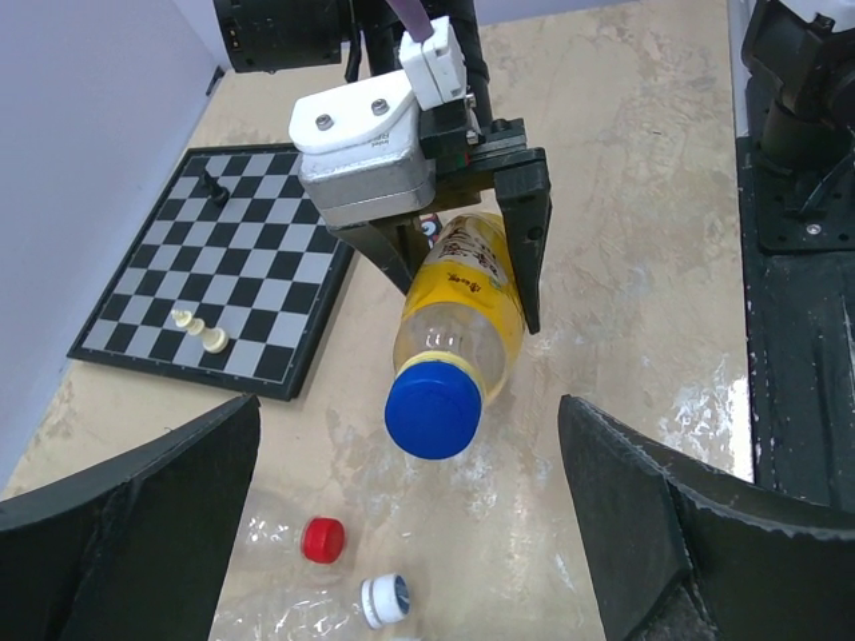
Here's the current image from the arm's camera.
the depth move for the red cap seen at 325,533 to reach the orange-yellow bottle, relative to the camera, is closer
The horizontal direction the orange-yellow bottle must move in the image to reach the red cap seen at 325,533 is left.
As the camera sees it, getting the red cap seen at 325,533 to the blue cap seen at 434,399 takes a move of 3 in right, 5 in up and 9 in back.
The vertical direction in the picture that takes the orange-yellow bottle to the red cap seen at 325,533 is down.
